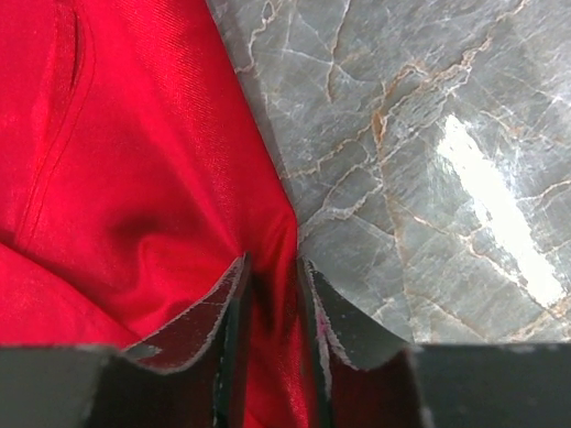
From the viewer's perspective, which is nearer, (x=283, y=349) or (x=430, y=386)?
(x=430, y=386)

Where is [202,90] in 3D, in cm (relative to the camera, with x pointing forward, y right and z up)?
(13.7, -2.6, 3.9)

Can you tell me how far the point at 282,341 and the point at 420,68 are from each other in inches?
4.02

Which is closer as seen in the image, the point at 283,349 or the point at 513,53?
the point at 513,53

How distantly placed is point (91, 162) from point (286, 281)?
8.3 centimetres

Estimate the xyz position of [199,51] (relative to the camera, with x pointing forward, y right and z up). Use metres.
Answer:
(0.134, -0.027, 0.051)

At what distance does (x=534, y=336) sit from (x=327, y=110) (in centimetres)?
10.1

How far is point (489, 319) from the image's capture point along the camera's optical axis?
0.14 metres

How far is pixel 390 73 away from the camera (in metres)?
0.13

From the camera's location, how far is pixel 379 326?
8.9 cm

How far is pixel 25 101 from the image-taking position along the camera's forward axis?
0.517 ft

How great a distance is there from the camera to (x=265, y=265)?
0.15 meters

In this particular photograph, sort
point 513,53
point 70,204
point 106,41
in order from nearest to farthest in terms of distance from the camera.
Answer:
1. point 513,53
2. point 106,41
3. point 70,204

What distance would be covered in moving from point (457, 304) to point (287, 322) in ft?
0.19

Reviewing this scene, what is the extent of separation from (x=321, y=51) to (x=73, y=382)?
119 millimetres

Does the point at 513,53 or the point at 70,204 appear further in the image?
the point at 70,204

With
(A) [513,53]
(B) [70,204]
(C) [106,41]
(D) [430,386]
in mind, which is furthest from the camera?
(B) [70,204]

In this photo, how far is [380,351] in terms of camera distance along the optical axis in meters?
0.07

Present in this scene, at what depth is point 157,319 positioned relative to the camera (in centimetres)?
16.8

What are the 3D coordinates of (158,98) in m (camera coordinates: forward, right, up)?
(0.140, -0.042, 0.038)

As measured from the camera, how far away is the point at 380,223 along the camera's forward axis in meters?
0.14

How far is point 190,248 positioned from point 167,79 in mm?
59

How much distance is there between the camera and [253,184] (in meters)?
0.14
